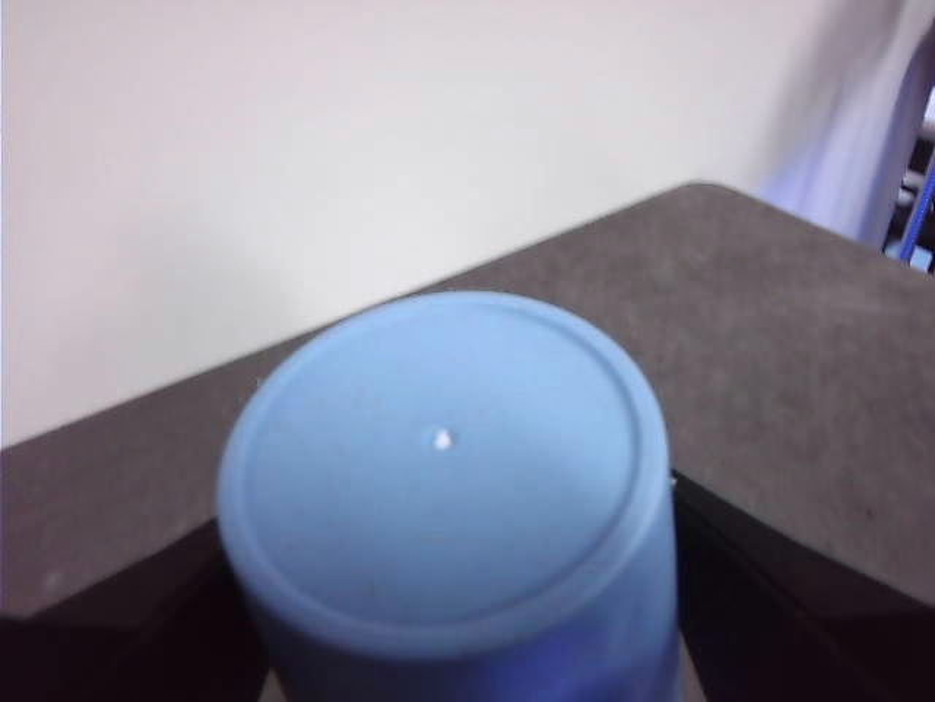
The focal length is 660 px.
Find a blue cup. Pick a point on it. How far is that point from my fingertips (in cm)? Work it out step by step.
Where the fingertips would meet: pixel (477, 485), depth ≈ 13.3 cm
Blue cup: pixel (446, 496), depth ≈ 8.2 cm
Ahead = object depth − fingertip depth = 8.2 − 13.3 = -5.1 cm
Right of the fingertips ≈ -0.4 cm
Down from the fingertips ≈ -0.9 cm
Straight-line distance = √(ahead² + right² + down²) = √((-5.1)² + (-0.4)² + (-0.9)²) = 5.2 cm
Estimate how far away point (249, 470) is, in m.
0.087
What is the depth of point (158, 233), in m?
0.633
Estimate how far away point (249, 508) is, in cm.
8.3
